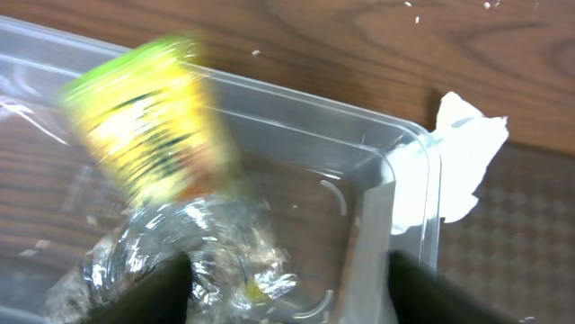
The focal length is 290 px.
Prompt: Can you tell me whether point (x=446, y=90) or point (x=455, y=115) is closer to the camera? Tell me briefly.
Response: Between point (x=446, y=90) and point (x=455, y=115), the one closer to the camera is point (x=455, y=115).

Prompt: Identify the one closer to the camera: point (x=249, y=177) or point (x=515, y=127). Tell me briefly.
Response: The nearer to the camera, of point (x=249, y=177) and point (x=515, y=127), is point (x=249, y=177).

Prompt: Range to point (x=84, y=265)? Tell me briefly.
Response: Point (x=84, y=265) sits 0.20 m from the camera.

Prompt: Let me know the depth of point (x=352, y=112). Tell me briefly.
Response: Measured from the camera, point (x=352, y=112) is 0.14 m away.

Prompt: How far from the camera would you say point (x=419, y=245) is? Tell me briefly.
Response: Point (x=419, y=245) has a depth from the camera of 0.13 m.

